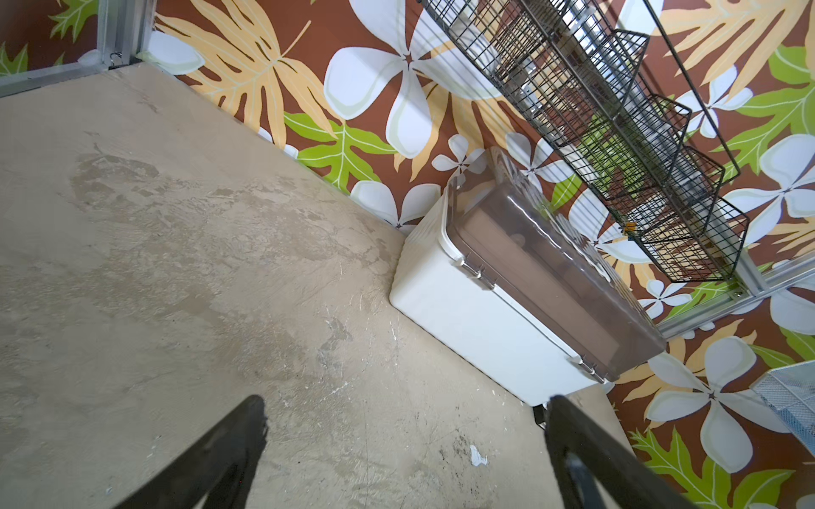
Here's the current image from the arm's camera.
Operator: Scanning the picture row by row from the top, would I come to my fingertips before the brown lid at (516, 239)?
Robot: No.
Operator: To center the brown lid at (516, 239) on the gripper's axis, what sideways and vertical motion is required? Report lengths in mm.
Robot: You'd move 129 mm to the right and 47 mm down.
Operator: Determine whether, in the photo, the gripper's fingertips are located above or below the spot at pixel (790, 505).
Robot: The gripper's fingertips appear above the spot at pixel (790, 505) in the photo.
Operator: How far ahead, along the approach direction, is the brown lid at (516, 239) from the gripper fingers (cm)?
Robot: Roughly 23.3 cm.
